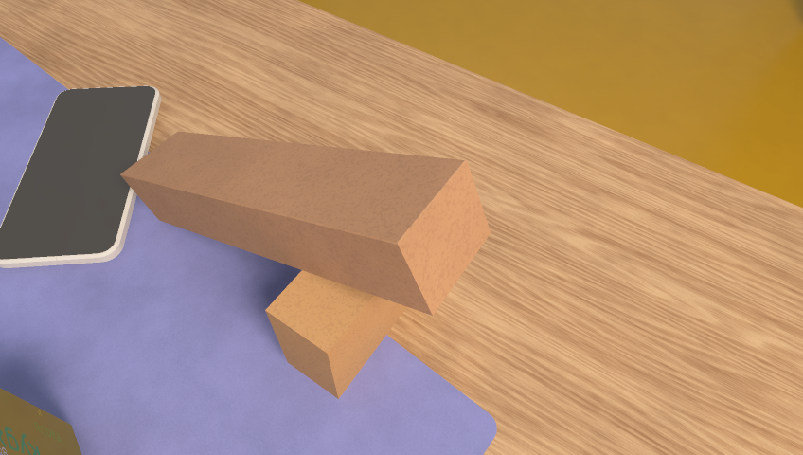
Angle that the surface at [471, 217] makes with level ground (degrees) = 64
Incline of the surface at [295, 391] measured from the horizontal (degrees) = 0
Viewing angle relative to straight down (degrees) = 35
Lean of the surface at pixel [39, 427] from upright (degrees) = 0
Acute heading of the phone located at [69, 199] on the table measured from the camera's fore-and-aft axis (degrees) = 8
